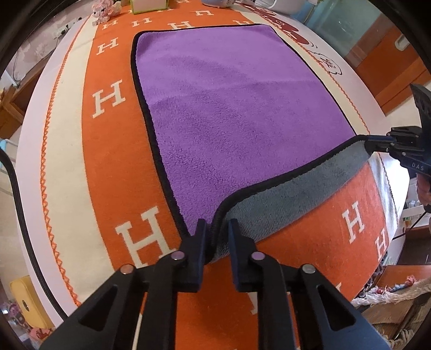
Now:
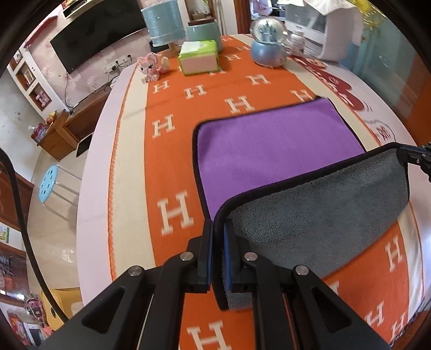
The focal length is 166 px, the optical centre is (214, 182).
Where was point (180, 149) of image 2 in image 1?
[120, 55]
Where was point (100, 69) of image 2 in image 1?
[50, 35]
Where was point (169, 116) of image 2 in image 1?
[114, 39]
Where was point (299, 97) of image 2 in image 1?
[239, 23]
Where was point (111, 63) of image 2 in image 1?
[62, 27]
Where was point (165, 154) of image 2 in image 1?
[106, 61]
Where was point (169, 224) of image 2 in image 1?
[101, 107]
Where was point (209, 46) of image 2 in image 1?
out of view
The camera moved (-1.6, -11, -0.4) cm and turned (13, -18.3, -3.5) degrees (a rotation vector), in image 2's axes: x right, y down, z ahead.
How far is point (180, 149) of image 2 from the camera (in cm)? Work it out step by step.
Match in image 1: (120, 55)
Lens distortion: too large to triangulate
Depth by eye ≈ 25.8 cm
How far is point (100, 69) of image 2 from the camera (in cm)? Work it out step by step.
Match in image 1: (50, 35)
Lens distortion: too large to triangulate
Depth by eye ≈ 128.3 cm
